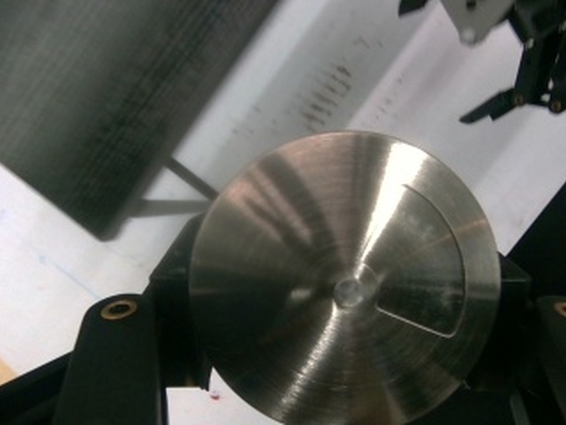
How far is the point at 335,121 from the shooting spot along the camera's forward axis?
1.338 feet

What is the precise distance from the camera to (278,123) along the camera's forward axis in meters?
0.413

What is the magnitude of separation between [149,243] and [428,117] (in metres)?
0.333

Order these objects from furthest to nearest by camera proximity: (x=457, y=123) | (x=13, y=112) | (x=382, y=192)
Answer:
(x=457, y=123) → (x=13, y=112) → (x=382, y=192)

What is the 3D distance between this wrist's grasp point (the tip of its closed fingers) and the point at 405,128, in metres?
0.327

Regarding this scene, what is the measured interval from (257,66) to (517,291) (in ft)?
1.264

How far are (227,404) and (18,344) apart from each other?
10.15 inches

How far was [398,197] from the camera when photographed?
2.76 inches

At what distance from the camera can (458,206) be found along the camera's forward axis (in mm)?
71

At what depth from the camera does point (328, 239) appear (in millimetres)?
70

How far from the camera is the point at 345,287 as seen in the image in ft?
0.231

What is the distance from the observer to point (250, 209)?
0.071 metres

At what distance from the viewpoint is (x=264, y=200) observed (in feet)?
0.233

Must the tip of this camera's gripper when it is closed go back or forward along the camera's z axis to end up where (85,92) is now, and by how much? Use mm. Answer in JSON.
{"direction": "forward", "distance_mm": 75}

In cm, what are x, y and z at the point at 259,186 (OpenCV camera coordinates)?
(-0.4, -0.5, 7.1)

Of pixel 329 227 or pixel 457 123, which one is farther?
pixel 457 123

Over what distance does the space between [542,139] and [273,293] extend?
16.79 inches

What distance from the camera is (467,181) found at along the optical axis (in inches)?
15.67

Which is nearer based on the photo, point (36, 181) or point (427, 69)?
point (36, 181)

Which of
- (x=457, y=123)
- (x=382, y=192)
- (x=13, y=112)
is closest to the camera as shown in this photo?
(x=382, y=192)

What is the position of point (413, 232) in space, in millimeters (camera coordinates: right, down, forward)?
(24, 4, 70)

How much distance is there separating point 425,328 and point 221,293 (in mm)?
38

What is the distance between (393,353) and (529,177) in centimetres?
40.3

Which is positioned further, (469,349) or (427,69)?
(427,69)

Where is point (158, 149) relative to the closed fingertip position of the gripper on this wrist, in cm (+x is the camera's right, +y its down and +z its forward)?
(-7.1, -3.7, 7.5)

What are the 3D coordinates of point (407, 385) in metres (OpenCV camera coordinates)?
(0.023, 0.032, 0.071)

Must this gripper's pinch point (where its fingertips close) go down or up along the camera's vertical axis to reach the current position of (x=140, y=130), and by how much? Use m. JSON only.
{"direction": "up", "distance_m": 0.047}
